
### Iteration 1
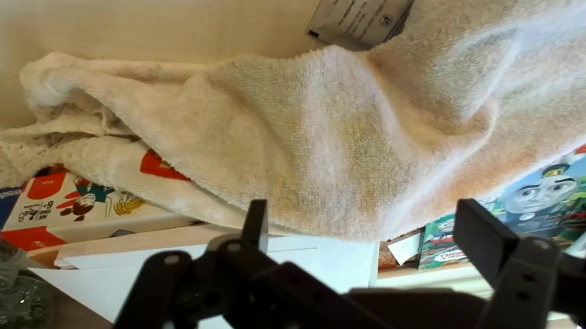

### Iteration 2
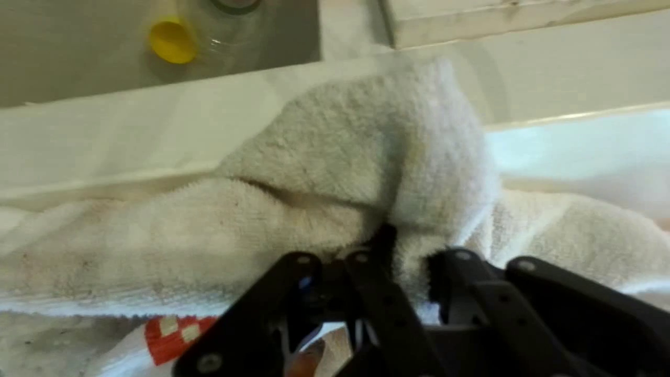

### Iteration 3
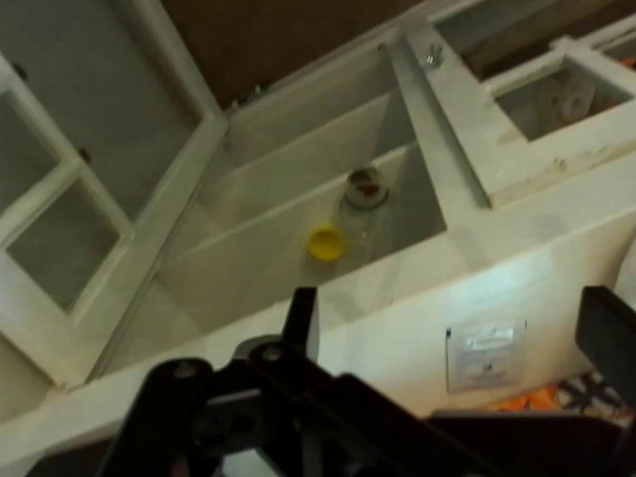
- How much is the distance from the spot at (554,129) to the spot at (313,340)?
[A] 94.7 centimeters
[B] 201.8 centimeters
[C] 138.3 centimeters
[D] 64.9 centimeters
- D
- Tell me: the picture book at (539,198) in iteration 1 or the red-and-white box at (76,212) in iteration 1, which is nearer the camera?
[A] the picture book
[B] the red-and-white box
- B
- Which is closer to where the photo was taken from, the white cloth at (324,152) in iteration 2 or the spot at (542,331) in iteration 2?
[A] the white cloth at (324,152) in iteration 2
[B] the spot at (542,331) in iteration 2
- B
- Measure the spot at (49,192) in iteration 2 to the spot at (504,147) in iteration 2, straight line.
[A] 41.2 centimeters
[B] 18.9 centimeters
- B
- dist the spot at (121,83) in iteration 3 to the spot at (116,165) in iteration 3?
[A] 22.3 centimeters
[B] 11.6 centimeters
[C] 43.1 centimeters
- A
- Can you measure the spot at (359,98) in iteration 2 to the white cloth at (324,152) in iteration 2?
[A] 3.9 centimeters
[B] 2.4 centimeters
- B
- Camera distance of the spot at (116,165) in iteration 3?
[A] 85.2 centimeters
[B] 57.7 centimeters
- A
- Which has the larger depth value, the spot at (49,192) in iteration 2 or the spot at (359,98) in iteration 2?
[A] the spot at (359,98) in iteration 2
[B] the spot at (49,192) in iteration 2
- B
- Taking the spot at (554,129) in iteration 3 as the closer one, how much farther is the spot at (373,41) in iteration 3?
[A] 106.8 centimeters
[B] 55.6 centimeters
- B
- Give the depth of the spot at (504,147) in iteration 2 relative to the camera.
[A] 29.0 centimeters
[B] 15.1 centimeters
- B
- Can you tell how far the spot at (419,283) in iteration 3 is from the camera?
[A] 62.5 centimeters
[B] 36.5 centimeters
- B
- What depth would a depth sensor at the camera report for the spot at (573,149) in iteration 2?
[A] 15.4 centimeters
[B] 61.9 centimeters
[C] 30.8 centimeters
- A
